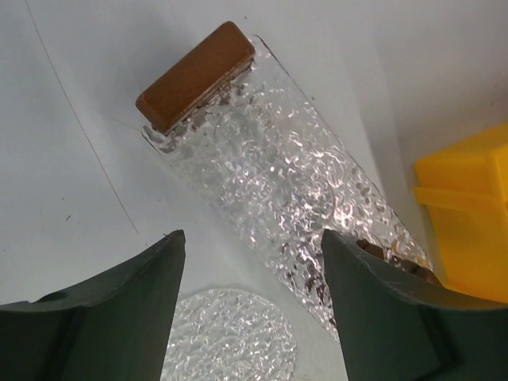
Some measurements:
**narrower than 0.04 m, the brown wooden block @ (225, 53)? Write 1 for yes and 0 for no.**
1

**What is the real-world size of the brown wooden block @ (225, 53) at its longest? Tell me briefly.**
Estimated 0.057 m.

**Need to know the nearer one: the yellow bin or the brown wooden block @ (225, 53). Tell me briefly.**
Closer: the brown wooden block

